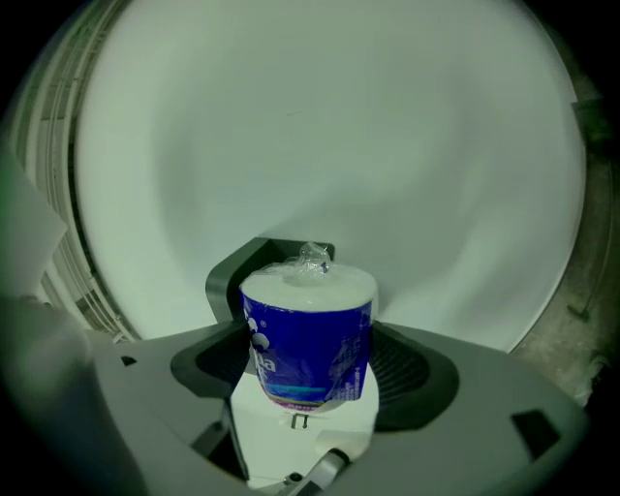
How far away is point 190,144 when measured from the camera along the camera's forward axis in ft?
0.439

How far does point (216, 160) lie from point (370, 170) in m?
0.171

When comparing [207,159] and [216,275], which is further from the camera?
[207,159]

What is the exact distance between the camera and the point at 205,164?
5.62 inches

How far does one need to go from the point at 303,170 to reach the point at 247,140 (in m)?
0.071

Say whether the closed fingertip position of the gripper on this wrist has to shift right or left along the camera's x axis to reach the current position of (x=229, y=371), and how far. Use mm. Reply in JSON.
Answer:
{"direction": "left", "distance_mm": 32}

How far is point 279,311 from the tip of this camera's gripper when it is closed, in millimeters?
54

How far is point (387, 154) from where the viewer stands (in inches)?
4.61

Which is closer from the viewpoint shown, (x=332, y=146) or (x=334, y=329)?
(x=334, y=329)

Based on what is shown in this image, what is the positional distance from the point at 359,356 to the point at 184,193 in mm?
260

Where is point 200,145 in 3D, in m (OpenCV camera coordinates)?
(-0.134, -0.127, 0.134)

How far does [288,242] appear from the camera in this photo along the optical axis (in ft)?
0.534

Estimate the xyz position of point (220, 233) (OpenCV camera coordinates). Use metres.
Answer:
(-0.117, -0.019, 0.177)

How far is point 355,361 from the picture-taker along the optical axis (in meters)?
0.065

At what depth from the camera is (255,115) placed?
0.117m

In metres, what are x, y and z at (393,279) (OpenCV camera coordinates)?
(0.108, 0.039, 0.168)

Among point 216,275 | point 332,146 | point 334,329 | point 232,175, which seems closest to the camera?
point 334,329

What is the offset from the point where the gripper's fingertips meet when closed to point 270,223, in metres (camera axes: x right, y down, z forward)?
(-0.036, -0.081, 0.055)

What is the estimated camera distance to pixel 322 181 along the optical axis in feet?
0.450

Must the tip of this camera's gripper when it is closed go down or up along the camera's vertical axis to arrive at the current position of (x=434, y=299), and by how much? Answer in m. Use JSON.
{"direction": "down", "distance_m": 0.024}

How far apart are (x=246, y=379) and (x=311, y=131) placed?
69.2 cm

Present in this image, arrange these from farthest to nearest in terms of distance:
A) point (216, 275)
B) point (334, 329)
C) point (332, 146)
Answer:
point (332, 146) → point (216, 275) → point (334, 329)

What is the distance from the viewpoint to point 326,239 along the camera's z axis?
16.0 centimetres

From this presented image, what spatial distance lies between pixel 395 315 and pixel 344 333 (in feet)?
0.603

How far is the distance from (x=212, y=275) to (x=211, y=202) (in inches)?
4.28

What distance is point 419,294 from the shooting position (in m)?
0.171

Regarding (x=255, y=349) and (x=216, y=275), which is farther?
(x=216, y=275)
